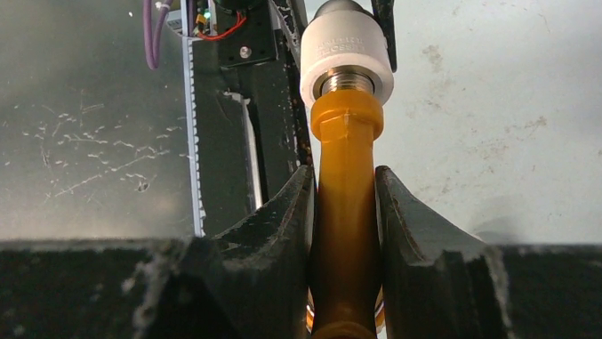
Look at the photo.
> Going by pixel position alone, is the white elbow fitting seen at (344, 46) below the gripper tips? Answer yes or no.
No
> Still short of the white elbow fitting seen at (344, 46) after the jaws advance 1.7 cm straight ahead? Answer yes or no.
Yes
